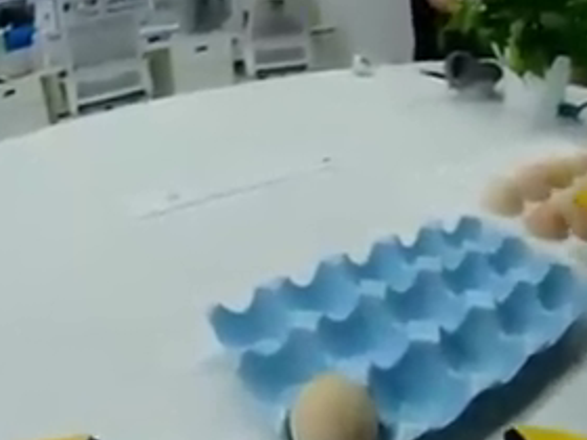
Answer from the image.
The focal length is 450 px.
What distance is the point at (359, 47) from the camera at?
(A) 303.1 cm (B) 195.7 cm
A
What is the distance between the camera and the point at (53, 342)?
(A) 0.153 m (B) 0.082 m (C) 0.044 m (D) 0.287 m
D
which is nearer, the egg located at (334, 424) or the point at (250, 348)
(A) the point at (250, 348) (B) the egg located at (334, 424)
B
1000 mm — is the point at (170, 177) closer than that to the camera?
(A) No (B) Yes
B
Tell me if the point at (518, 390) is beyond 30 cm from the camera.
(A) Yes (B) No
B
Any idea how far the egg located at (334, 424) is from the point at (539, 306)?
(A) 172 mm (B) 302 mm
A
